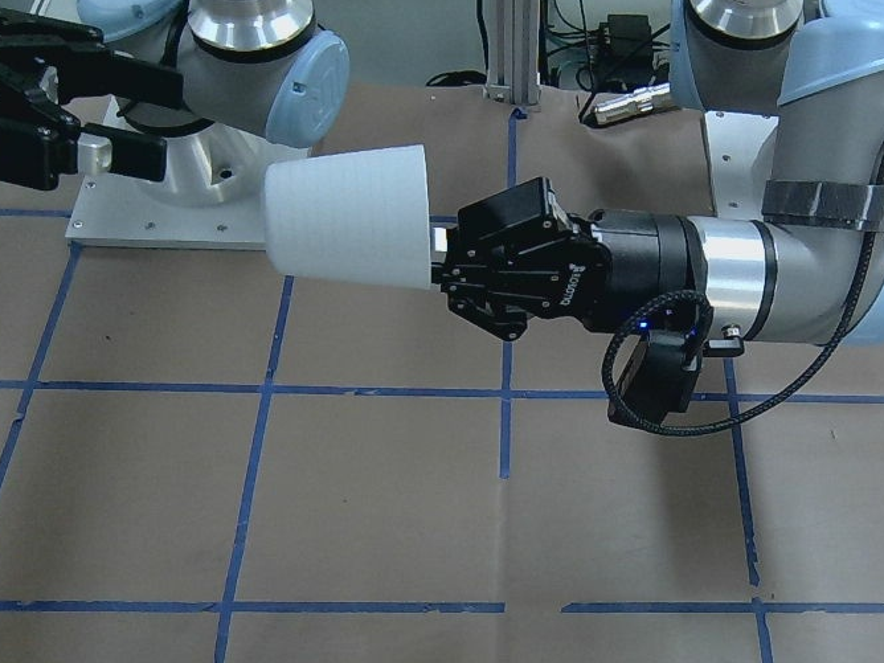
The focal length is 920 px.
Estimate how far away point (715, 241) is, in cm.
54.8
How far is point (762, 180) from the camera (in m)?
1.108
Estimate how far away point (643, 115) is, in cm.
117.7
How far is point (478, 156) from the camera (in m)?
1.144
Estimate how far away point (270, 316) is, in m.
1.003
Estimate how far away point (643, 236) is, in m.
0.537
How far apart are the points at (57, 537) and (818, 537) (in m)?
0.725
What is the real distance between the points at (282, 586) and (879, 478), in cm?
59.7
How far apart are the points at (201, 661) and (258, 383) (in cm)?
29.7
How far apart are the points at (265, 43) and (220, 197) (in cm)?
26.4
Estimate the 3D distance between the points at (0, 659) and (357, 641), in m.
0.307
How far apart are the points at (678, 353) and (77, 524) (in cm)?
65.3
